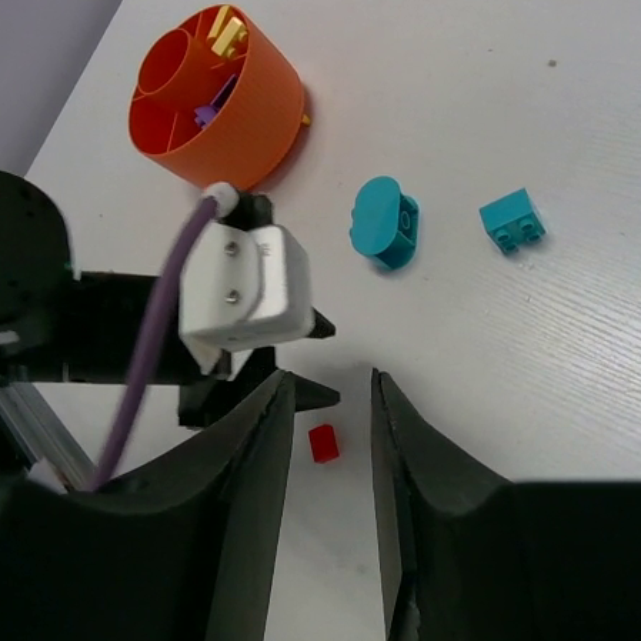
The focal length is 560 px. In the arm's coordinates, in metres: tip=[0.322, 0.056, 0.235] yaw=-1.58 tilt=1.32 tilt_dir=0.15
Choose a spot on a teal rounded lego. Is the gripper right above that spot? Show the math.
Teal rounded lego: at (384, 223)
Spot straight below the gripper: (538, 474)
Gap right in the image ≈ -0.080 m
Gap up in the image ≈ 0.175 m
Image right, in the arm's axes = (cos(yaw), sin(yaw)) = (cos(-1.58), sin(-1.58)) = (-0.009, -1.000)
Image up, in the arm's axes = (-sin(yaw), cos(yaw)) = (1.000, -0.009)
Move = gap right × image right + gap up × image up = -0.080 × (-0.009, -1.000) + 0.175 × (1.000, -0.009) = (0.176, 0.078) m
Target = tip + move = (0.322, 0.056) + (0.176, 0.078) = (0.498, 0.134) m
Distance to move = √(0.176² + 0.078²) = 0.193 m
Lined up (within 0.02 m)? 0.193 ≥ 0.02, so no
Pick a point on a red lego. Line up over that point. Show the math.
Red lego: at (323, 443)
Spot straight below the gripper: (538, 474)
Gap right in the image ≈ -0.149 m
Gap up in the image ≈ 0.030 m
Image right, in the arm's axes = (cos(yaw), sin(yaw)) = (cos(-1.58), sin(-1.58)) = (-0.009, -1.000)
Image up, in the arm's axes = (-sin(yaw), cos(yaw)) = (1.000, -0.009)
Move = gap right × image right + gap up × image up = -0.149 × (-0.009, -1.000) + 0.030 × (1.000, -0.009) = (0.031, 0.149) m
Target = tip + move = (0.322, 0.056) + (0.031, 0.149) = (0.353, 0.205) m
Distance to move = √(0.031² + 0.149²) = 0.152 m
Lined up already (within 0.02 m)? 0.152 ≥ 0.02, so no
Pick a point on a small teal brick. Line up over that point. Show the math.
Small teal brick: at (513, 220)
Spot straight below the gripper: (538, 474)
Gap right in the image ≈ 0.011 m, after correcting for the viewing angle (in raw pixels, the point is left of the landing spot)
Gap up in the image ≈ 0.149 m
Image right, in the arm's axes = (cos(yaw), sin(yaw)) = (cos(-1.58), sin(-1.58)) = (-0.009, -1.000)
Image up, in the arm's axes = (-sin(yaw), cos(yaw)) = (1.000, -0.009)
Move = gap right × image right + gap up × image up = 0.011 × (-0.009, -1.000) + 0.149 × (1.000, -0.009) = (0.149, -0.012) m
Target = tip + move = (0.322, 0.056) + (0.149, -0.012) = (0.471, 0.044) m
Distance to move = √(0.149² + (-0.012)²) = 0.149 m
Lined up already (within 0.02 m)? 0.149 ≥ 0.02, so no
